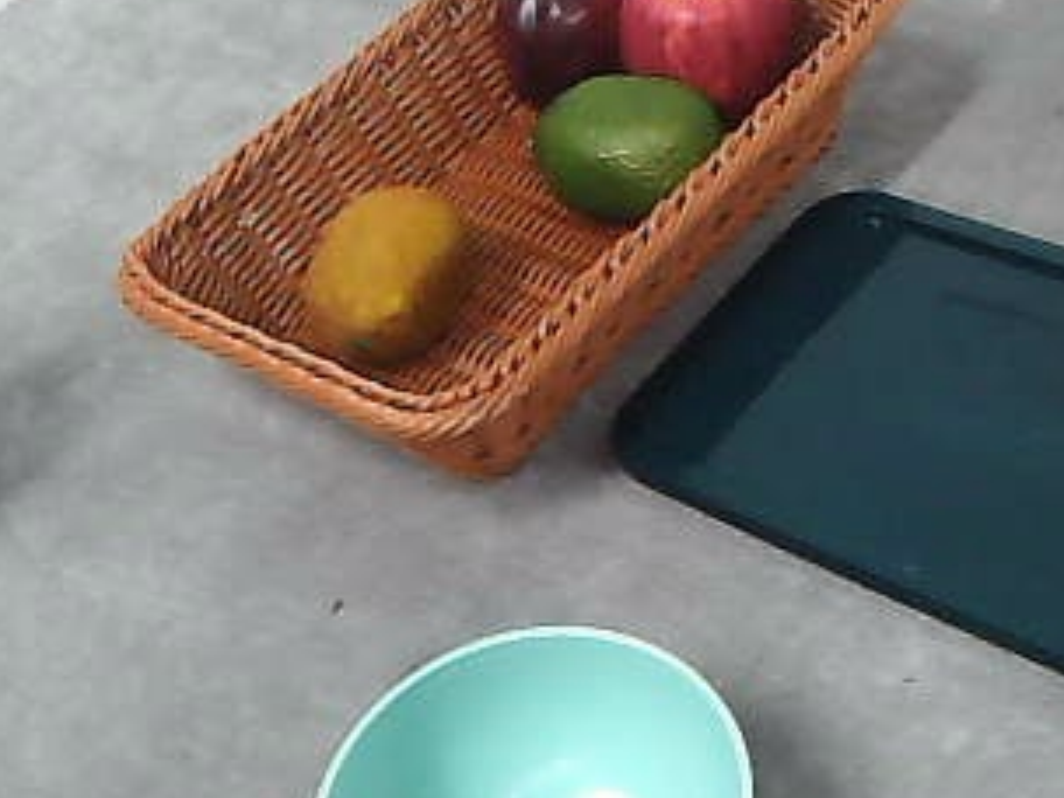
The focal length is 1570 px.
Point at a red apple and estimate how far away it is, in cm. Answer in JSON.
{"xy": [705, 22], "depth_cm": 59.9}
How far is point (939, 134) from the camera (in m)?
0.639
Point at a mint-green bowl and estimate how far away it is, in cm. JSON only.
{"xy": [565, 764], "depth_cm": 46.3}
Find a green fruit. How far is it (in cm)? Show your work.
Location: (621, 141)
Endpoints: (560, 196), (677, 80)
Apparent size = sqrt((677 - 560)^2 + (196 - 80)^2) = 165 px
True size: about 6.1 cm
Distance = focal length * true size / apparent size = 1570 * 6.1 / 165 = 58.0 cm
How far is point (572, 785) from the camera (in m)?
0.464
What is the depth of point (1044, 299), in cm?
56.3
